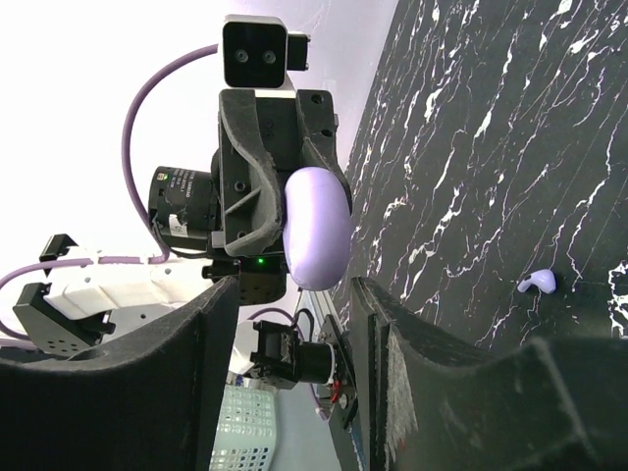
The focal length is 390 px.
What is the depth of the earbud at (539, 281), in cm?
28.4
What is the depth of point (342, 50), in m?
0.70
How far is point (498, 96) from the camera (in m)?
0.36
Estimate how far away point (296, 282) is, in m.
0.15
